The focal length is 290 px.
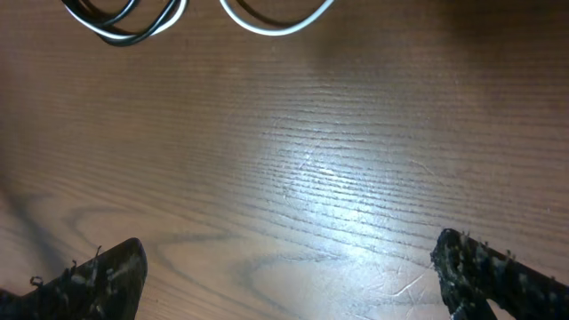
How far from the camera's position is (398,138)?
164mm

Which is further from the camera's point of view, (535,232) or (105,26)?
(105,26)

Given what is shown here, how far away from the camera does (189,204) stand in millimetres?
238

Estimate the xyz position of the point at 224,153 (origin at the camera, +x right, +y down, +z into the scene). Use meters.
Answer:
(-0.042, -0.004, 0.209)

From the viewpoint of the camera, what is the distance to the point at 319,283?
218 millimetres

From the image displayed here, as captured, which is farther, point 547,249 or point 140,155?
point 140,155

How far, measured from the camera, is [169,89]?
0.207 meters

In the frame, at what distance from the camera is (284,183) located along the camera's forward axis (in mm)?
200

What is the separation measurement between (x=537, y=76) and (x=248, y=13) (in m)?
0.151

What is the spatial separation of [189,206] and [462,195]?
0.195m

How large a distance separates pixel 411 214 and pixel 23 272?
495 mm

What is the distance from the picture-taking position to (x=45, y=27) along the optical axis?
0.229 metres

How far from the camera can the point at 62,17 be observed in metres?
0.219

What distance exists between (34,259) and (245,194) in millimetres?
344

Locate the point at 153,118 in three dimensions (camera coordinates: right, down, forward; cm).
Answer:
(-9.9, -3.1, 22.1)

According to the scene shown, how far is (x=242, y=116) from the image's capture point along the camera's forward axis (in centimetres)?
19.4

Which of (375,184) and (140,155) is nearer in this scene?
(375,184)

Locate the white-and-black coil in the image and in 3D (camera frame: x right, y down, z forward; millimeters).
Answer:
(120, 36), at (-115, -87, 203)
